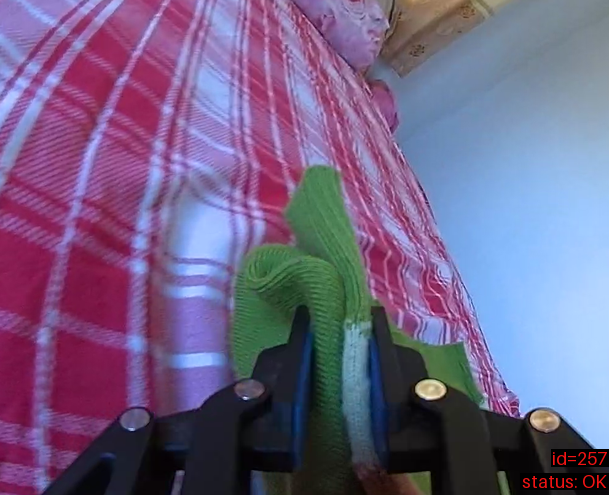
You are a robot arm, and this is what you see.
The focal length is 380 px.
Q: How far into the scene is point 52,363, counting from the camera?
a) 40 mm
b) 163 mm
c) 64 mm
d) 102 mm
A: d
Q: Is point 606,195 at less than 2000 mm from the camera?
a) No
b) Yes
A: b
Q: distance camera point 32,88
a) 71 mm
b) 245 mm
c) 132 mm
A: c
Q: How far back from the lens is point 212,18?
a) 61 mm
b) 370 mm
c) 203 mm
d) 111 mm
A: b
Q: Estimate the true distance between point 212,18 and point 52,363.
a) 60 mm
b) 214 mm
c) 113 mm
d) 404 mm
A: d
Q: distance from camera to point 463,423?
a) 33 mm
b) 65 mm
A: b
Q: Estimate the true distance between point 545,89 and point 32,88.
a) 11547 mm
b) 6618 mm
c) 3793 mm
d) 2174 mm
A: d
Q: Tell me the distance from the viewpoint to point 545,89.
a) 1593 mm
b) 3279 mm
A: a
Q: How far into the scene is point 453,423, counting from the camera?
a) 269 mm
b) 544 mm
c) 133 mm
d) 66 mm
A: d
